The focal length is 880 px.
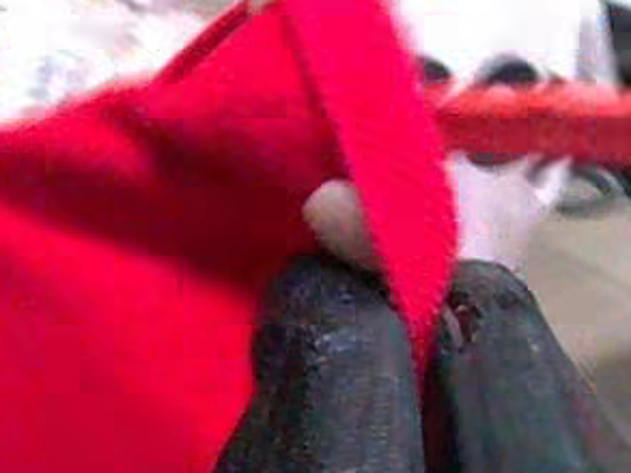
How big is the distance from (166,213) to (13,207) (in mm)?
23

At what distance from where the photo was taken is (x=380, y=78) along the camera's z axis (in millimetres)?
77

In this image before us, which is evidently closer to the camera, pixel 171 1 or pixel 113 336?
pixel 113 336

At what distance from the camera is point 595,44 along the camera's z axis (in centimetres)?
72.9

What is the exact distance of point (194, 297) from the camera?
10.8cm

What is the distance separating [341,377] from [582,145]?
0.094 ft

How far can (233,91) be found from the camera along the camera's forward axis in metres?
0.087

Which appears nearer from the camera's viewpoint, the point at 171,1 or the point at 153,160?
the point at 153,160

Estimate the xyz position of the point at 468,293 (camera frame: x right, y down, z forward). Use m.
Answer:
(0.013, 0.005, 0.077)

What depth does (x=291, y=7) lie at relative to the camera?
3.00 inches

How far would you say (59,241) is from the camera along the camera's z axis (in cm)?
11.3

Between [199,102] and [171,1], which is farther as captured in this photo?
[171,1]

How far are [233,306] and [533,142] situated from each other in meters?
0.043

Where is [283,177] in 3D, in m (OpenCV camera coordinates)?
(-0.003, -0.006, 0.088)

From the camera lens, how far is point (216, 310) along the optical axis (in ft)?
0.351

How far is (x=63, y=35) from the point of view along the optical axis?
1.753 ft

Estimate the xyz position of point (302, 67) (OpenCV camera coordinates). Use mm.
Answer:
(-1, -15, 80)

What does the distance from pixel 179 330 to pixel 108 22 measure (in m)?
0.582

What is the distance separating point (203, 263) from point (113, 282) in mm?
14

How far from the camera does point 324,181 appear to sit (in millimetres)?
83

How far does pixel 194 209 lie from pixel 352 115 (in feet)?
0.107
